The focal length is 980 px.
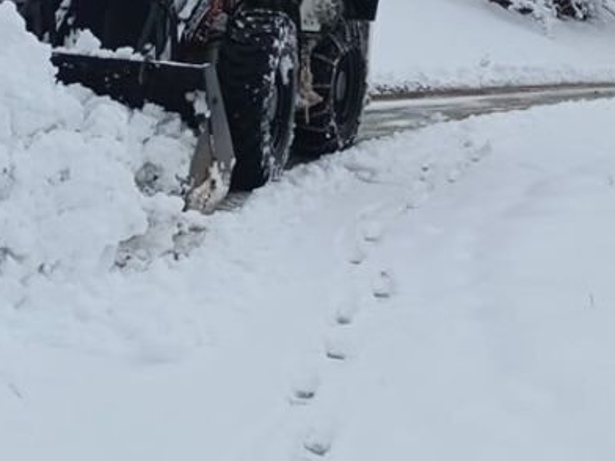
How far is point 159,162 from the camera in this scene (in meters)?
5.80

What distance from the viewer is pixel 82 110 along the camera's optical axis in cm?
557

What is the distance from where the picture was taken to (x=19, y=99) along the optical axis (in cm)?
521

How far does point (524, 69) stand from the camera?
16.5 metres

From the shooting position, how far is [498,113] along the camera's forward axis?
448 inches

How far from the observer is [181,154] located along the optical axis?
19.2 ft

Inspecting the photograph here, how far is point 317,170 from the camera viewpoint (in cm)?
796

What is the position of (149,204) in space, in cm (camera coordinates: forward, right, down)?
(563, -92, -16)

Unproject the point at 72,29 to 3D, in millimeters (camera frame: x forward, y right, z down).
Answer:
(6487, -1618, -1380)

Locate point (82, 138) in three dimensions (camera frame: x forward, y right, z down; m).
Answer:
(5.26, -1.24, -0.50)

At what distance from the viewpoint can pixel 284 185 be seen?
732 cm

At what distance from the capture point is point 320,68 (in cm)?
836
